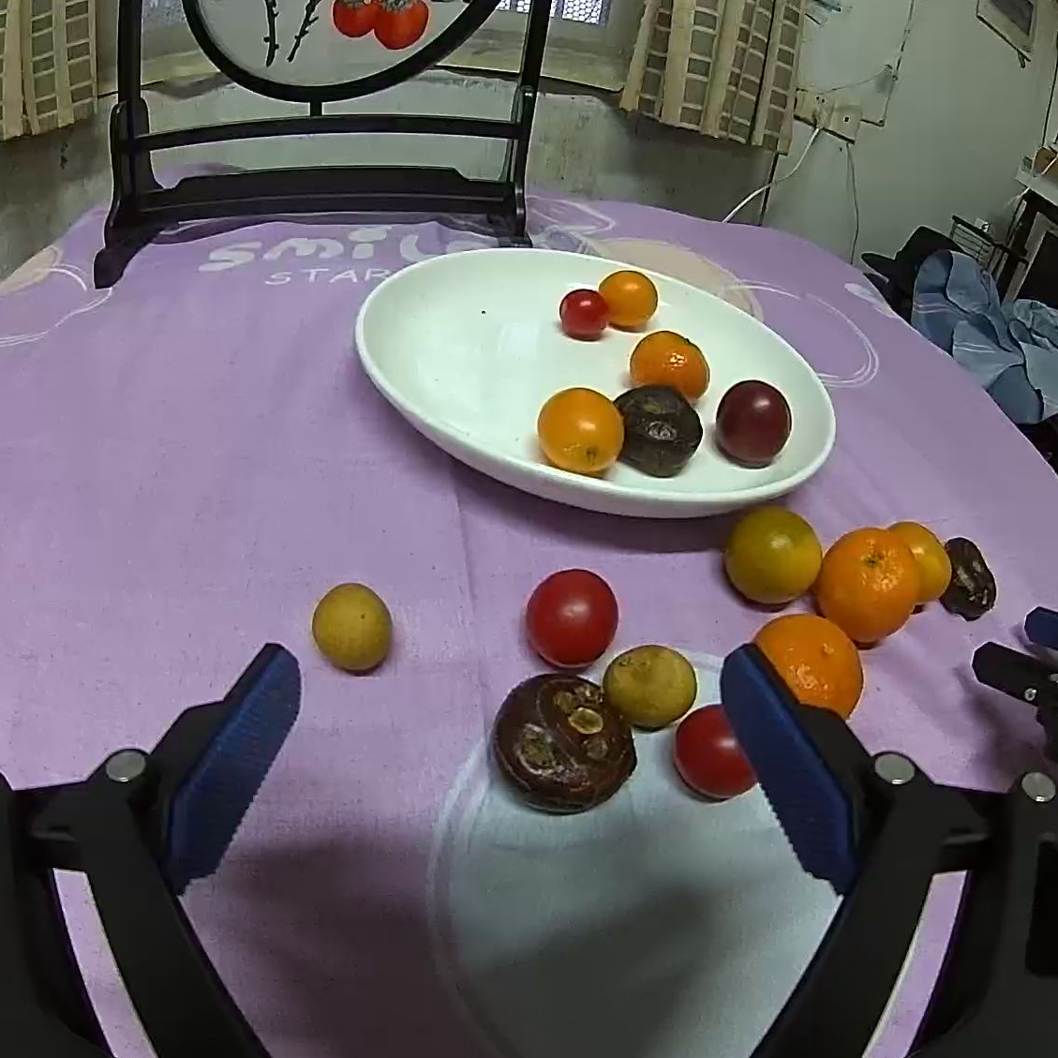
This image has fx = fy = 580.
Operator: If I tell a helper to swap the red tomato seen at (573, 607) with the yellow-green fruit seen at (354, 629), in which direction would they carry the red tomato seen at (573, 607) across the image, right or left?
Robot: left
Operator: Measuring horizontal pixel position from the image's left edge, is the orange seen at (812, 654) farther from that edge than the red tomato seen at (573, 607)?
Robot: yes
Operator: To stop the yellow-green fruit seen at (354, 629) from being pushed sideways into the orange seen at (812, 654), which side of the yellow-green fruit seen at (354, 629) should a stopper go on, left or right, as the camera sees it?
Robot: right
